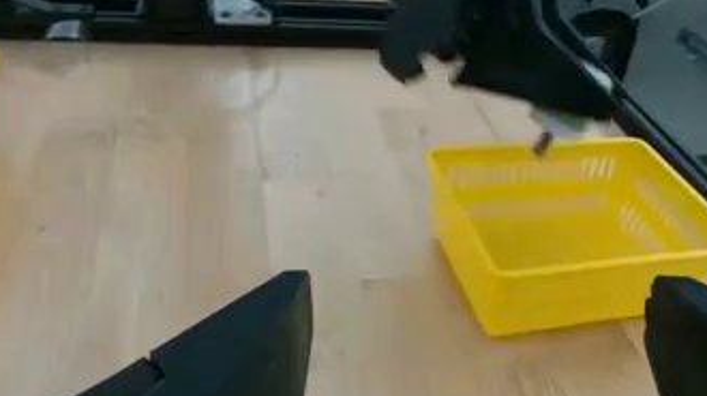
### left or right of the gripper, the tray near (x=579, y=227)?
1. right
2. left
1. right

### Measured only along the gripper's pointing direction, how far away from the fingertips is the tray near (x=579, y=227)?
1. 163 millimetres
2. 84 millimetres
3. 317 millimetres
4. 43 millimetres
3. 317 millimetres

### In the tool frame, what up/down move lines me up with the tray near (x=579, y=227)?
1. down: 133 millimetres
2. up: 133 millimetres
1. down: 133 millimetres

